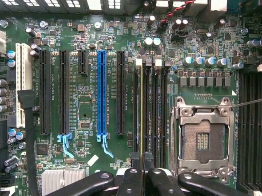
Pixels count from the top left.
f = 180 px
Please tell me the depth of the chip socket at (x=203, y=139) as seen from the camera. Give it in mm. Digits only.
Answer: 203
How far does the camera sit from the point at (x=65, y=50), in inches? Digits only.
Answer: 7.3
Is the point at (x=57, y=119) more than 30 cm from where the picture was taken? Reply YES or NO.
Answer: NO
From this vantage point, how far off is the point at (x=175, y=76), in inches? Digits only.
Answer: 7.9
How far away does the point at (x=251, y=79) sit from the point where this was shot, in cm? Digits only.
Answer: 20.7
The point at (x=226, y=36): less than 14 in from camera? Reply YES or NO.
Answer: YES
